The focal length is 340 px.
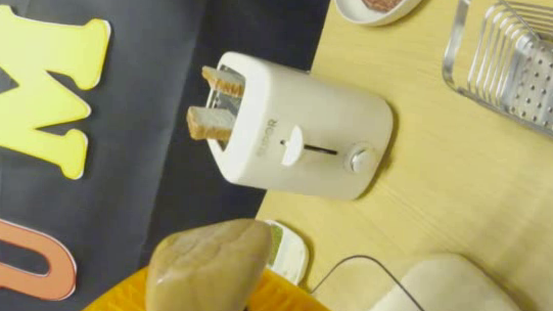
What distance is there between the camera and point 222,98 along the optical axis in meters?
0.40

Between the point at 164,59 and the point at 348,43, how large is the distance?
336 mm

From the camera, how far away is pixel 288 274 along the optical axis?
46.8 centimetres

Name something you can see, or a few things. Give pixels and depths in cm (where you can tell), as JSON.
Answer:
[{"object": "toaster", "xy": [302, 127], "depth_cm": 28.9}, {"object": "chopstick holder", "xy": [537, 65]}, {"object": "wooden spoon", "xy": [200, 291], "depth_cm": 7.8}]

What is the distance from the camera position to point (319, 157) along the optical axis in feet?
1.01

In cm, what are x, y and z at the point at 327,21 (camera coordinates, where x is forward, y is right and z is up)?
(51.7, 9.8, 25.1)

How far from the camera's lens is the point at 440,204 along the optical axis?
0.28 m

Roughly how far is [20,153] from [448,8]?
80.2 cm

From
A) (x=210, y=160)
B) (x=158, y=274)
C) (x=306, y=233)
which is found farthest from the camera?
(x=210, y=160)

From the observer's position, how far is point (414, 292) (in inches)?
10.71

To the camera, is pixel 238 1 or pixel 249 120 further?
pixel 238 1

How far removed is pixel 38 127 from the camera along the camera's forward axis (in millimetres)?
549

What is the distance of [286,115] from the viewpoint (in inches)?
11.15

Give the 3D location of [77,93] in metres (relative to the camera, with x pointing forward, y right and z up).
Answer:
(0.550, -0.387, 0.136)

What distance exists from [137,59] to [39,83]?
21.9 centimetres

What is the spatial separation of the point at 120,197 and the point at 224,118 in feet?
1.37

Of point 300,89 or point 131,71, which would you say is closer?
point 300,89

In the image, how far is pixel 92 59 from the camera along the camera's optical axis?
53.3 cm
